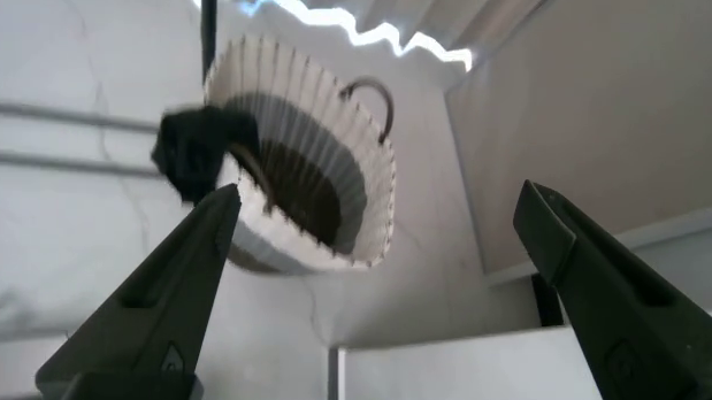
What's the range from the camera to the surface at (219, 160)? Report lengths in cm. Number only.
60.4
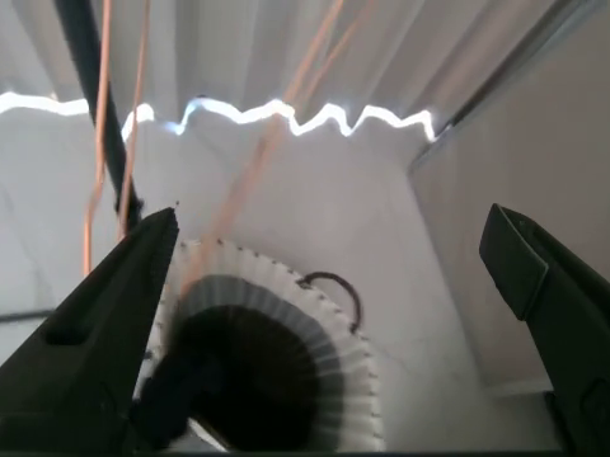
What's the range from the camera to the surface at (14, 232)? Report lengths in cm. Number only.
108.6
